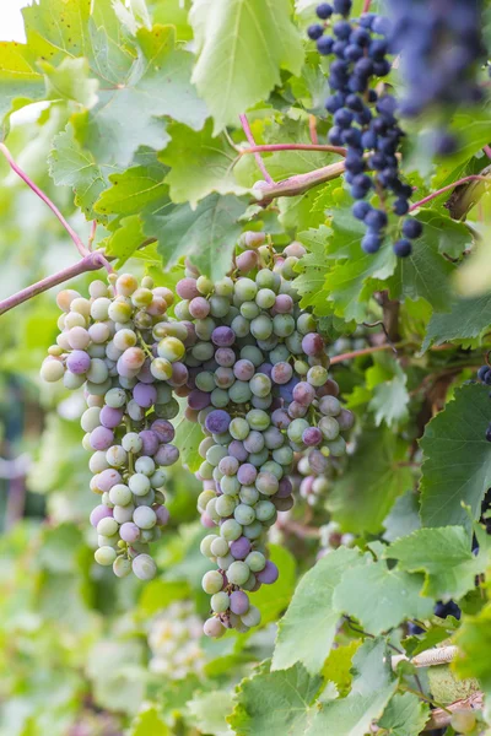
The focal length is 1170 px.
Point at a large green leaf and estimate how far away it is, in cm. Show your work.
Location: (312, 615)
Opposite edges: (289, 666), (341, 547)
Size in the image = sqrt((341 - 289)**2 + (666 - 547)**2) = 130 px
Real size ~ 7.5 cm
Distance from the camera = focal length * real size / size in the image = 1170 * 7.5 / 130 = 67.5 cm
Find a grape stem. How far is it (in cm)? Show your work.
Location: (293, 149)
Opposite edges: (239, 151), (345, 149)
Size in the image = sqrt((345 - 239)**2 + (151 - 149)**2) = 106 px
Real size ~ 5.9 cm
Distance from the camera = focal length * real size / size in the image = 1170 * 5.9 / 106 = 65.1 cm
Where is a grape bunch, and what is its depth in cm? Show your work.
Location: (253, 414)
Opposite edges: (242, 631), (260, 237)
Size in the image = sqrt((260 - 242)**2 + (631 - 237)**2) = 394 px
Real size ~ 23.0 cm
Distance from the camera = focal length * real size / size in the image = 1170 * 23.0 / 394 = 68.3 cm
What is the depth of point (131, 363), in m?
0.647
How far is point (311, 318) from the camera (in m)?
0.692
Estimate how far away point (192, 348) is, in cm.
68.3
